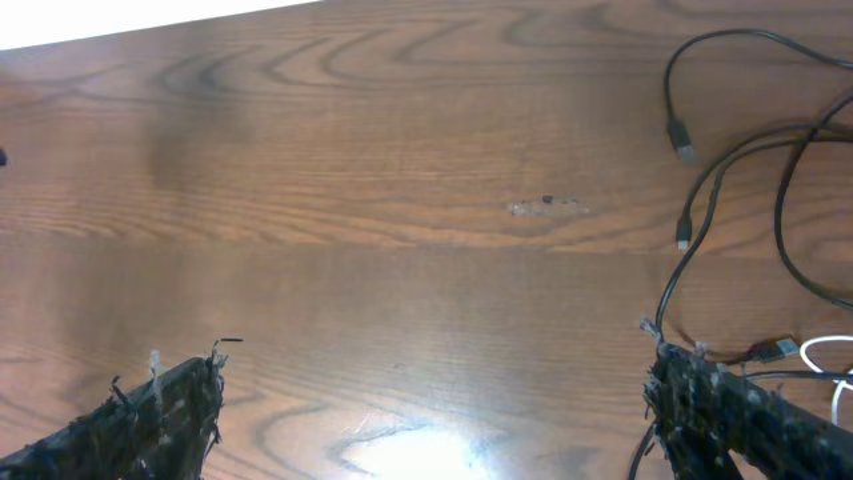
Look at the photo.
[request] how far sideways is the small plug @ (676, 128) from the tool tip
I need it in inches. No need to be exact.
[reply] Right by 10 inches
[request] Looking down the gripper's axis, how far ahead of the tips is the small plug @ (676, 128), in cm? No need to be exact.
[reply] 37 centimeters
